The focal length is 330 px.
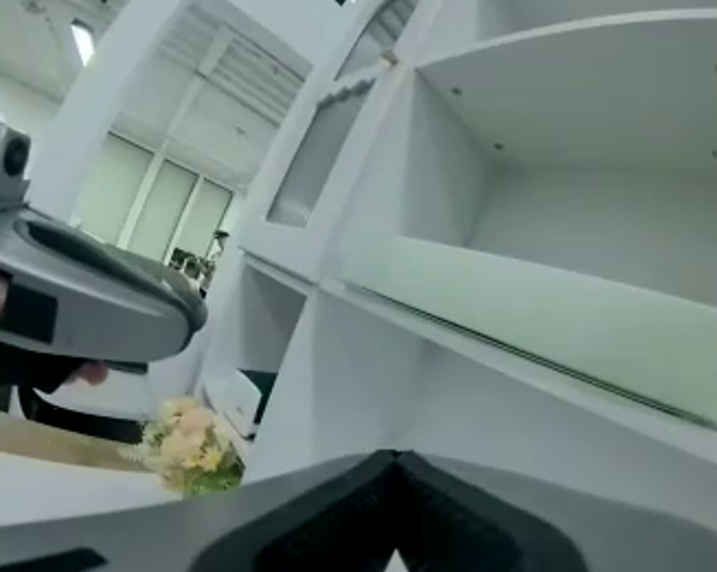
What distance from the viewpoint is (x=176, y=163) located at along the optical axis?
19.179ft

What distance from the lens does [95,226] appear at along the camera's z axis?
5.256m

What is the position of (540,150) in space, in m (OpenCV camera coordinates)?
(0.273, -0.210, 0.438)

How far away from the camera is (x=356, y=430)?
0.477m

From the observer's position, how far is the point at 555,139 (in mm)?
395

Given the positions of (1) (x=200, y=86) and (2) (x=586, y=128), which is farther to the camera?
(1) (x=200, y=86)

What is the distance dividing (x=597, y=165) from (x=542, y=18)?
1.137ft

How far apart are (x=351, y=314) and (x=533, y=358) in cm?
27.0

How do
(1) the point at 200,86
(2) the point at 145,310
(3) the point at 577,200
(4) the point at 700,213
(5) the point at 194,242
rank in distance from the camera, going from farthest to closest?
(5) the point at 194,242 > (1) the point at 200,86 > (3) the point at 577,200 > (4) the point at 700,213 > (2) the point at 145,310

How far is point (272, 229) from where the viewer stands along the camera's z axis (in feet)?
1.655

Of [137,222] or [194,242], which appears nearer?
[137,222]

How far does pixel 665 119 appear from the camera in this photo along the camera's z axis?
251 mm

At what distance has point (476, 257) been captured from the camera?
8.90 inches

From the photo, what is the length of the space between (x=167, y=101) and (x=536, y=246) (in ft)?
13.148

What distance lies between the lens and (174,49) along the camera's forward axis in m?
2.052

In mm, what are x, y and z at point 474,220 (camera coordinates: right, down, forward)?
(197, -114, 536)

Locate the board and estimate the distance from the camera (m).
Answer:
(560,316), 0.172 m

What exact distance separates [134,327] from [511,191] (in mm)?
542
